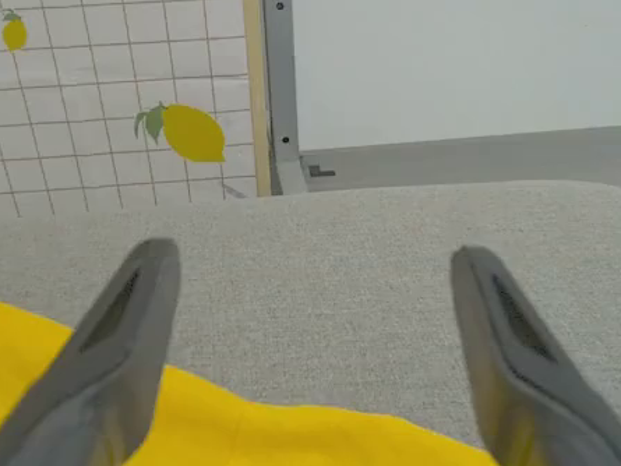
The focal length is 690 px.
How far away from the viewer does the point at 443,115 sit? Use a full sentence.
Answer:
From the look of it, the point at 443,115 is 115.7cm from the camera.
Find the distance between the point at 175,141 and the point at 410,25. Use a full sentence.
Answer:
The point at 175,141 and the point at 410,25 sit about 41.5cm from each other.
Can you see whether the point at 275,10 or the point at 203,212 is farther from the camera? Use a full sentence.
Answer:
Of the point at 275,10 and the point at 203,212, the more distant from the viewpoint is the point at 275,10.
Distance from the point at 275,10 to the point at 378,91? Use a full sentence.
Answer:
A straight line from the point at 378,91 to the point at 275,10 would be 22.0cm long.
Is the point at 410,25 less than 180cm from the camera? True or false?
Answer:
true
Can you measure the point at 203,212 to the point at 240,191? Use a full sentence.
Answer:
distance from the point at 203,212 to the point at 240,191 is roughly 53.3cm
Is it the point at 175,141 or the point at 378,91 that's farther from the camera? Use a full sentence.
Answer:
When the point at 175,141 and the point at 378,91 are compared by camera distance, the farther is the point at 378,91.
